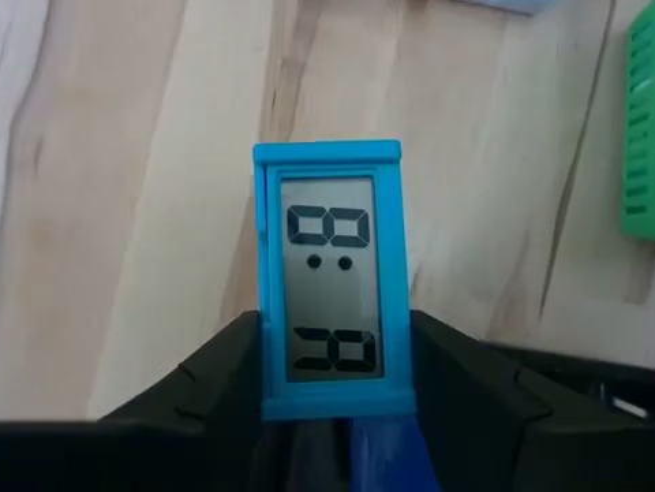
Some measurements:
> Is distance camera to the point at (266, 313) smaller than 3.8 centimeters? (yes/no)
no
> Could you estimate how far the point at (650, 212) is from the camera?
17.3 centimeters
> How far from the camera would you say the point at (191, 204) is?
17.6 centimeters
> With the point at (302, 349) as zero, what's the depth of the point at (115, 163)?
8.1 centimeters
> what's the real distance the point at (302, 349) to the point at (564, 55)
17.5 centimeters
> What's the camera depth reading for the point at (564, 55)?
19.0 centimeters
